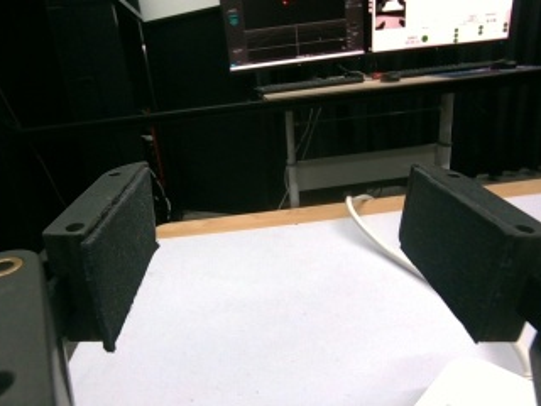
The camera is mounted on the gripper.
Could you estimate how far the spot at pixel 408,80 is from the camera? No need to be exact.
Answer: Looks like 59 in.
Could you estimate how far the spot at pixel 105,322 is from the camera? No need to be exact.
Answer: Looks like 3 in.
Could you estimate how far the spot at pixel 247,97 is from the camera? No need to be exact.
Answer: Looks like 74 in.
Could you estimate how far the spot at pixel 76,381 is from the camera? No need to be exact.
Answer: Looks like 10 in.
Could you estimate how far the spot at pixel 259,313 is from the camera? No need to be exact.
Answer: Looks like 12 in.
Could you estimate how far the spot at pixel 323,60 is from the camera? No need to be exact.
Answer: Looks like 67 in.
